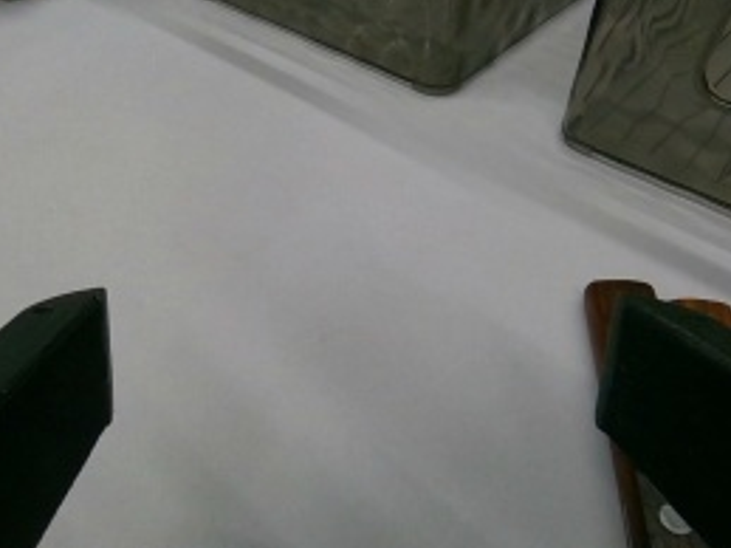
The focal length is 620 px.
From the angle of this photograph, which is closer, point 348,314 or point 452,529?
point 452,529

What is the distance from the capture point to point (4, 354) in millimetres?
67

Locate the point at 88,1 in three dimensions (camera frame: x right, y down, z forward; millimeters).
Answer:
(-136, -135, 287)

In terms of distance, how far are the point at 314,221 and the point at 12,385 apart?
0.127m

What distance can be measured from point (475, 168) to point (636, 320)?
11.8 cm

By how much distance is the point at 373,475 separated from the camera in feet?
0.432

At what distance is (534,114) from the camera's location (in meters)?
0.221

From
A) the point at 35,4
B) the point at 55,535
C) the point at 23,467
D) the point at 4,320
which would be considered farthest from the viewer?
the point at 35,4

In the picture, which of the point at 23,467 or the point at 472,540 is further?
the point at 472,540

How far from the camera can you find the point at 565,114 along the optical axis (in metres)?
0.206

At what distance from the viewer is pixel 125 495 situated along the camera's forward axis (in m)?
0.127

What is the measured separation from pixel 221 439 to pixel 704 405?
3.78 inches

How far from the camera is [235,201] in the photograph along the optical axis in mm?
190

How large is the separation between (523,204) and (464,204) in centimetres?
1.7

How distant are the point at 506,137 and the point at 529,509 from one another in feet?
0.413

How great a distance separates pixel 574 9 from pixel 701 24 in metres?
0.115

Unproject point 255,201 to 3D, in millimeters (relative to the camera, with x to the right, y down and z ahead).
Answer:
(-35, -23, 190)

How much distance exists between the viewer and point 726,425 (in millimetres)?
75

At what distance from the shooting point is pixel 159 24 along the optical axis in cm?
26.9

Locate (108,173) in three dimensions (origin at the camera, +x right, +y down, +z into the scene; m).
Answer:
(-0.087, -0.034, 0.200)

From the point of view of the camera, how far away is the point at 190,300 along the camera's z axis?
0.536 feet

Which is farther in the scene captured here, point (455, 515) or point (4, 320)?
point (4, 320)

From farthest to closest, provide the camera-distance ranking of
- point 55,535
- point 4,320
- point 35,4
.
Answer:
point 35,4, point 4,320, point 55,535
